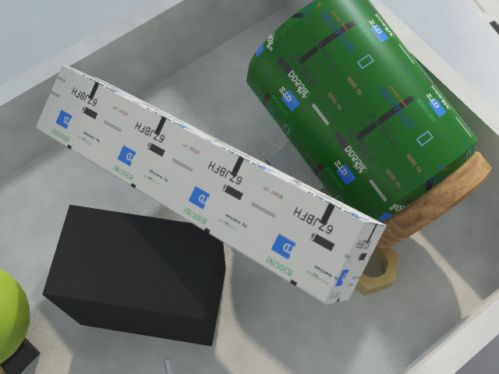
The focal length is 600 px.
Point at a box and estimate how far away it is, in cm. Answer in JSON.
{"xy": [138, 275], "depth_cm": 31.9}
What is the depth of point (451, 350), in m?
0.315
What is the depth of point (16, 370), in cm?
37.0
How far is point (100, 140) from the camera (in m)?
0.338
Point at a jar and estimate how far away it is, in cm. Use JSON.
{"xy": [366, 116], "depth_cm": 32.1}
